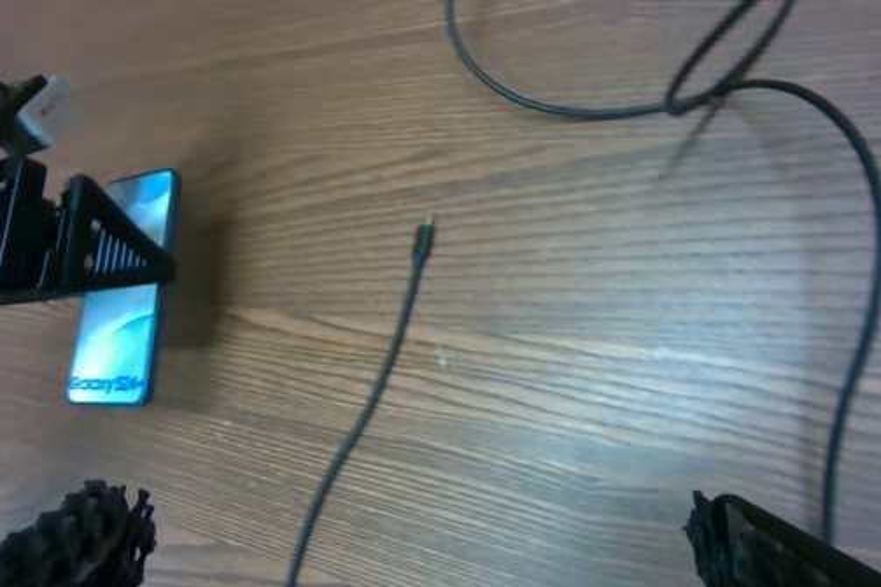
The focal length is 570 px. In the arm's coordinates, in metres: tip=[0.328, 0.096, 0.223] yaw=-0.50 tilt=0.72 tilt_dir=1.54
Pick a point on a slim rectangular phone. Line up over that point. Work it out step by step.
Slim rectangular phone: at (121, 316)
Spot straight below the gripper: (588, 459)
Offset right in the image: about -0.281 m
Offset up in the image: about 0.085 m
Image right, in the arm's axes = (cos(yaw), sin(yaw)) = (cos(-0.50), sin(-0.50)) = (0.878, -0.479)
Image up, in the arm's axes = (-sin(yaw), cos(yaw)) = (0.479, 0.878)
Move = offset right * image right + offset up * image up = -0.281 * (0.878, -0.479) + 0.085 * (0.479, 0.878) = (-0.206, 0.209) m
Goal = tip + move = (0.328, 0.096) + (-0.206, 0.209) = (0.122, 0.305) m
Distance to move = sqrt((-0.206)^2 + 0.209^2) = 0.293 m
Lined up before moving (within 0.02 m)? 0.293 >= 0.02, so no
